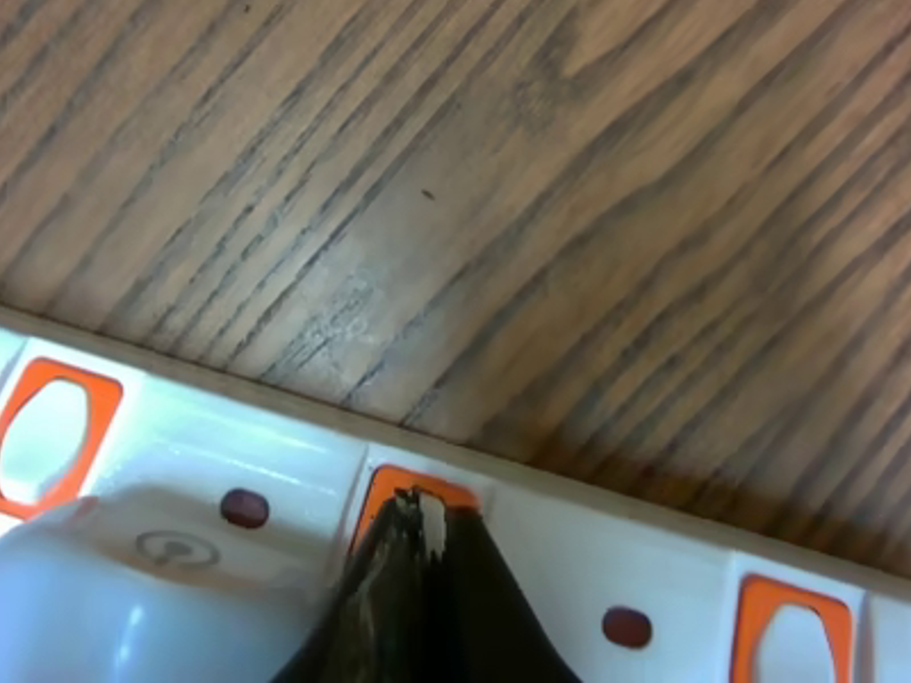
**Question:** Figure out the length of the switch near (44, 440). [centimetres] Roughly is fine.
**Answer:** Estimated 2cm.

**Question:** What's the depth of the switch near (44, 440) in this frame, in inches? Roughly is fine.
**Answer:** 4in, roughly.

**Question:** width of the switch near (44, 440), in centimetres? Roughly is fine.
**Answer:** Approximately 1cm.

